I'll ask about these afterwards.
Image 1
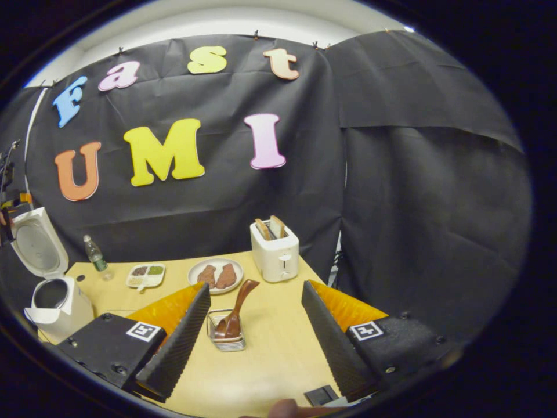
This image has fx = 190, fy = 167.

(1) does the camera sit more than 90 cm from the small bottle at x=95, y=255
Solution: no
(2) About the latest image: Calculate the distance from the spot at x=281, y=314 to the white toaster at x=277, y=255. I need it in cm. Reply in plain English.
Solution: approx 19.9 cm
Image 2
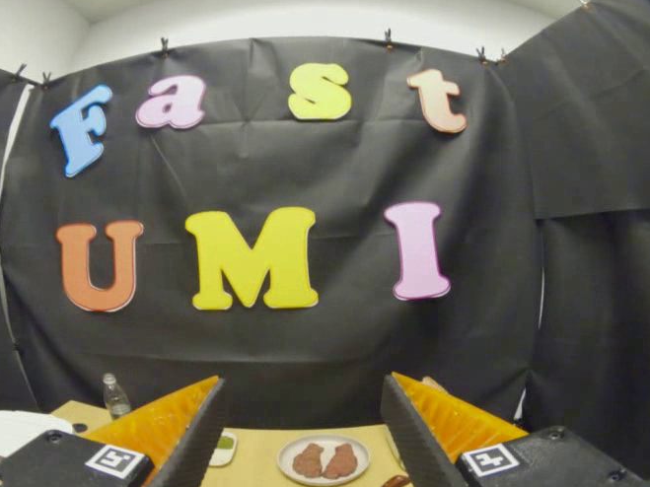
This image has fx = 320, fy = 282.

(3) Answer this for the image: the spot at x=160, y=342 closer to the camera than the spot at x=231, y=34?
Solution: yes
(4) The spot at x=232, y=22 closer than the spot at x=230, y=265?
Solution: no
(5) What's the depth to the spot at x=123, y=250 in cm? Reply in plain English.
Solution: Close to 81.1 cm.
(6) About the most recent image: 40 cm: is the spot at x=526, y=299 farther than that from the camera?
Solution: yes
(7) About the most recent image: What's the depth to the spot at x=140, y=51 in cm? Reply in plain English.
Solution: Roughly 88.9 cm from the viewpoint.
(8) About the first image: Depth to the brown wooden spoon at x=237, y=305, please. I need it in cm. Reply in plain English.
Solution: Somewhere near 34.5 cm.
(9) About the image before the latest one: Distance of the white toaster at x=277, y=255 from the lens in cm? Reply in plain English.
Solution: Estimated at 53.7 cm.
